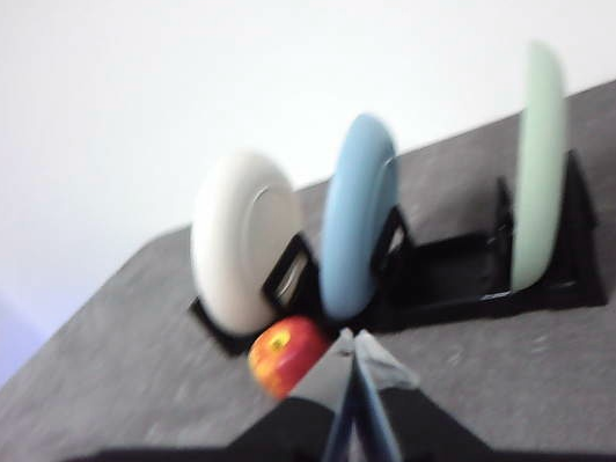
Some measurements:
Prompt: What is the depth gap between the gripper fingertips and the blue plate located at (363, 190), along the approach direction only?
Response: Approx. 28.1 cm.

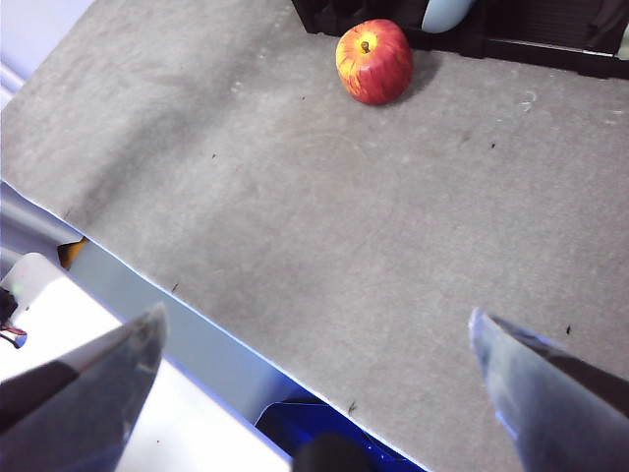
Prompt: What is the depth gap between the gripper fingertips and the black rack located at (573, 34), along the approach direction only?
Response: Approx. 31.1 cm.

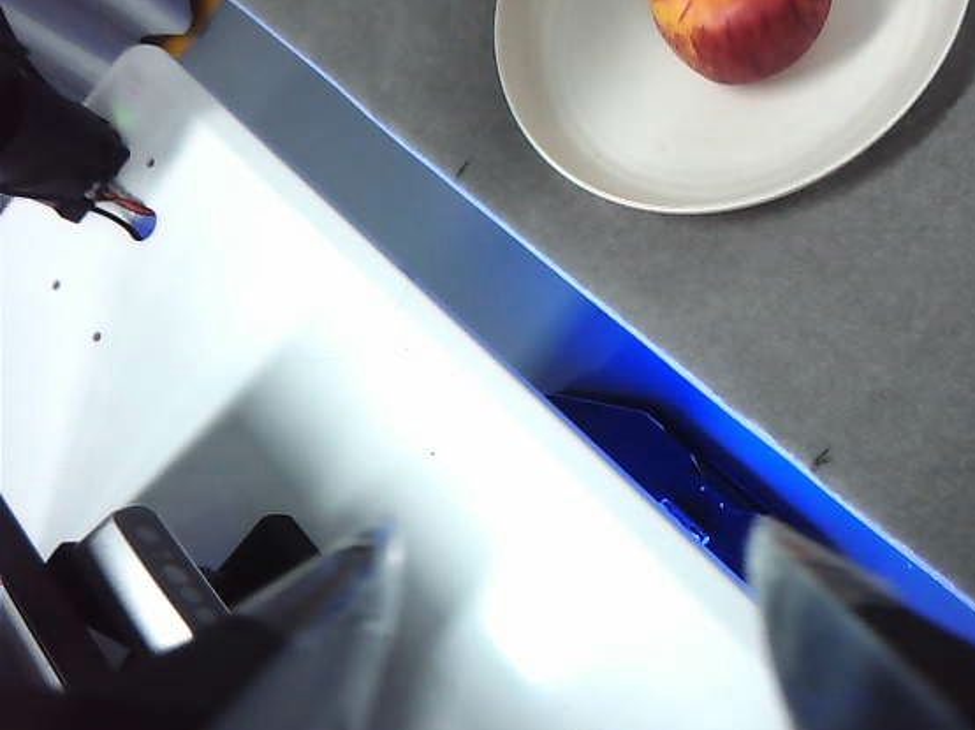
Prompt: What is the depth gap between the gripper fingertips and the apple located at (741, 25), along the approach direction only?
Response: Approx. 22.0 cm.

